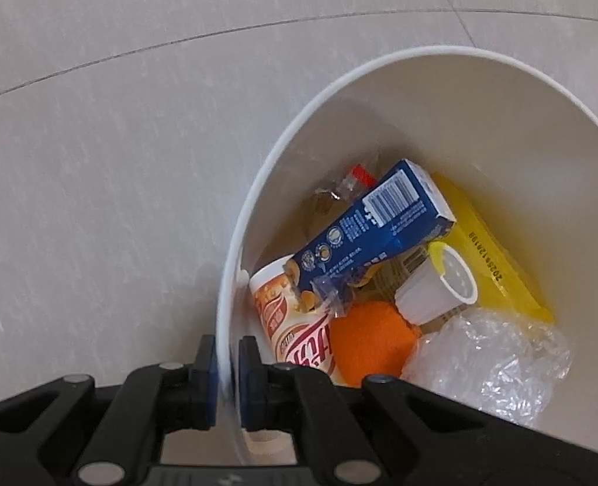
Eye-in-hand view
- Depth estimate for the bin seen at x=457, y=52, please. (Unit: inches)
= 7
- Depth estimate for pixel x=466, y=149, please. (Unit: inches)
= 10
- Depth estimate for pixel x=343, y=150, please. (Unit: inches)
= 9
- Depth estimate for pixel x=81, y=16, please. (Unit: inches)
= 17
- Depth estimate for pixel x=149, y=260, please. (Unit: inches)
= 16
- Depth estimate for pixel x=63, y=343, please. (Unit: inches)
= 14
